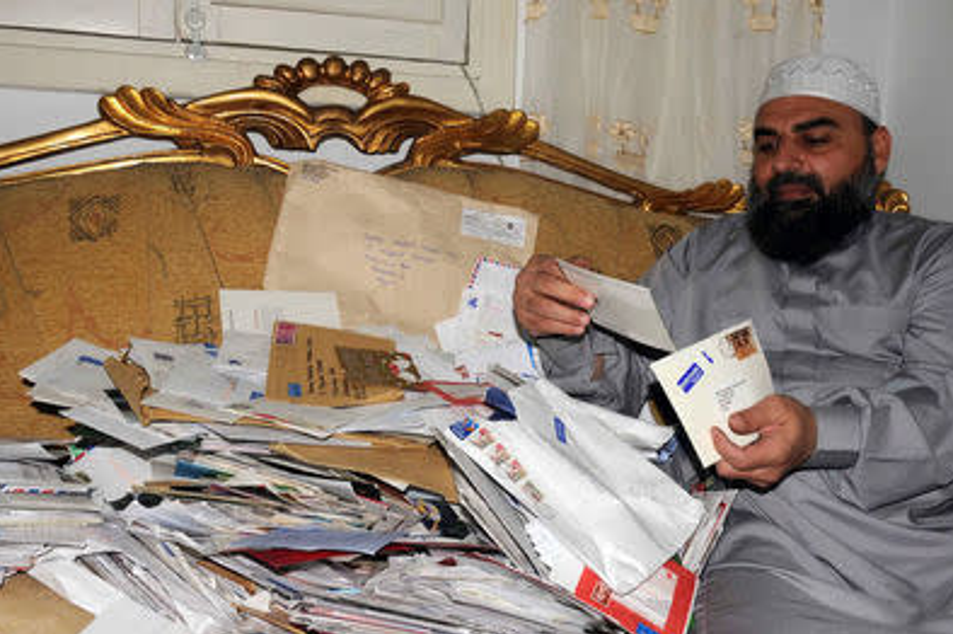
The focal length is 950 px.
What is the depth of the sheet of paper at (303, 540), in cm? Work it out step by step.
Edges: (233, 540), (391, 542)
Physical span ≈ 19.9 cm
Span in pixels = √((391 − 233)² + (542 − 540)²) = 158 px
Depth = focal length × physical span ÷ span in pixels = 950 × 19.9 ÷ 158 = 119.7 cm
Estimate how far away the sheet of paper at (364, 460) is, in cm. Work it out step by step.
Edges: (277, 446), (458, 492)
Physical span ≈ 24.7 cm
Span in pixels = √((458 − 277)² + (492 − 446)²) = 187 px
Depth = focal length × physical span ÷ span in pixels = 950 × 24.7 ÷ 187 = 125.5 cm
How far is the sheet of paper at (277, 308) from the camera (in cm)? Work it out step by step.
Edges: (219, 312), (340, 314)
Physical span ≈ 21.9 cm
Span in pixels = √((340 − 219)² + (314 − 312)²) = 121 px
Depth = focal length × physical span ÷ span in pixels = 950 × 21.9 ÷ 121 = 171.9 cm
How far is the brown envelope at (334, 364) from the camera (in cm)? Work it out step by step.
Edges: (267, 366), (402, 384)
Physical span ≈ 20.7 cm
Span in pixels = √((402 − 267)² + (384 − 366)²) = 136 px
Depth = focal length × physical span ÷ span in pixels = 950 × 20.7 ÷ 136 = 144.6 cm
